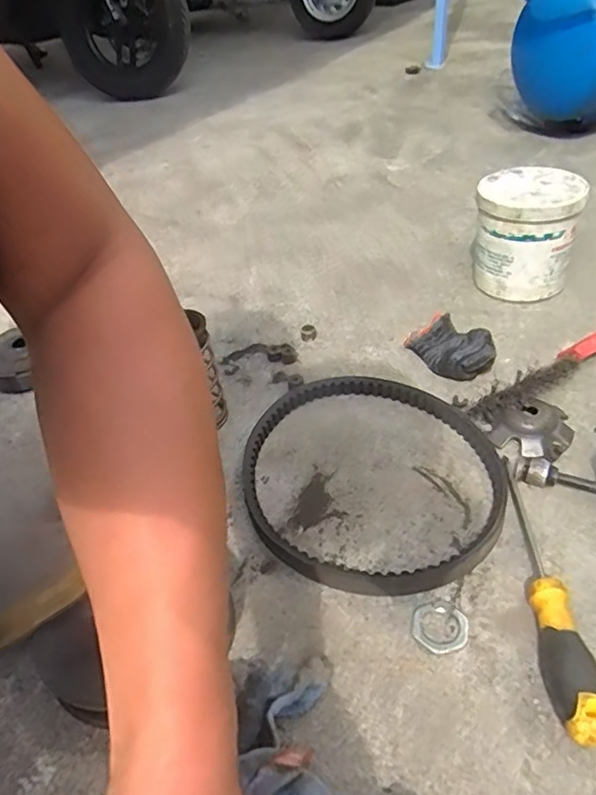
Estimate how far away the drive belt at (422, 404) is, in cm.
55.5
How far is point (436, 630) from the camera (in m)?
0.437
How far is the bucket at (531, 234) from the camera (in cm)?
75.0
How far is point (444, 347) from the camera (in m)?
0.653
